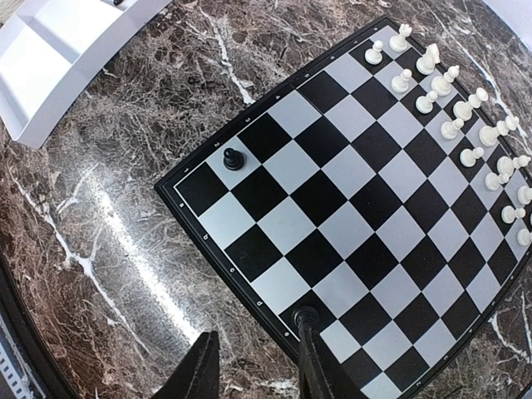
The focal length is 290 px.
<question>by how far is the small black pawn at (233,158) above or below the gripper axis in the wrist cam image</question>
<answer>Up by 2.7 centimeters</answer>
<question>In the photo, does the small black pawn at (233,158) appear to the left of the hand? Write 1 for yes and 0 for no.</question>
<answer>1</answer>
<question>Is the small black pawn at (233,158) beyond where the jaws end up after a 18 centimeters advance along their pointing direction? Write 1 for yes and 0 for no.</question>
<answer>0</answer>
<question>Tell me if the tool tip is pointed at the board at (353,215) with no more than 3 centimeters of miss. Write 1 for yes and 0 for no.</question>
<answer>0</answer>
<question>How far away from the viewer does the board sit?</question>
<answer>~20.3 centimeters</answer>
